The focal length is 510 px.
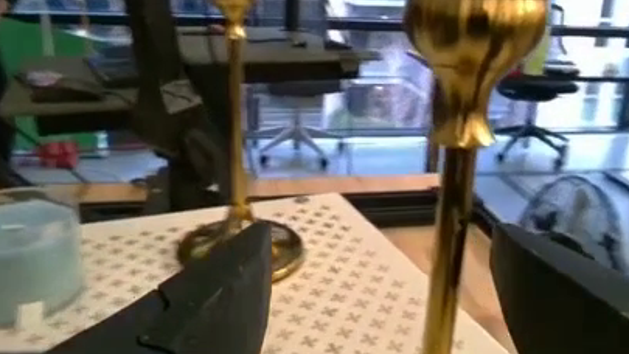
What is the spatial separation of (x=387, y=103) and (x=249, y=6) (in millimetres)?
3492

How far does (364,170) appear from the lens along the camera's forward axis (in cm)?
318.9

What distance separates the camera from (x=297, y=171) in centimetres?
316.7

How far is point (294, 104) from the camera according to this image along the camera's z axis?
352.7cm

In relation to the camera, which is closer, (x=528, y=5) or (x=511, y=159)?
(x=528, y=5)

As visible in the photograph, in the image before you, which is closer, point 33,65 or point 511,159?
point 33,65

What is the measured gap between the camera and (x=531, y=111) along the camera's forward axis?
3.811m

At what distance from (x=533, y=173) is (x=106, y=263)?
11.237 ft

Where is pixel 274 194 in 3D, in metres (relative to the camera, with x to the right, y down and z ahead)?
(-0.055, 0.024, 0.714)

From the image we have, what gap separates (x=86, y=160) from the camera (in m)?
3.174

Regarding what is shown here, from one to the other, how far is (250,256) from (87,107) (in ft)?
3.193

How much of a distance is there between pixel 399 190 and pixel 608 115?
406.9 cm

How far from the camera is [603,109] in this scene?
4.013 metres

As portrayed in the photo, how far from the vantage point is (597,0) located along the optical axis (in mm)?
3750

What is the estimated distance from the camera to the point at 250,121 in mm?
3519

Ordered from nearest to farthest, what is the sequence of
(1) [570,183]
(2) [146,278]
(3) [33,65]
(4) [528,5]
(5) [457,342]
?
1. (4) [528,5]
2. (5) [457,342]
3. (2) [146,278]
4. (3) [33,65]
5. (1) [570,183]

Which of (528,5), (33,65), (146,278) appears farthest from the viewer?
(33,65)

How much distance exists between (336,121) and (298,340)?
3451mm

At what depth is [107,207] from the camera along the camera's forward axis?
25.74 inches

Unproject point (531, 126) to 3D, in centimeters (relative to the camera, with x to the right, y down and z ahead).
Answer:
(165.6, -38.4, 371.0)

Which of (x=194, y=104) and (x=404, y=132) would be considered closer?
(x=194, y=104)

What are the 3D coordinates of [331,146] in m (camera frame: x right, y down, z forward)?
(0.129, -0.220, 3.601)

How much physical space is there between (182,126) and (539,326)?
0.523m
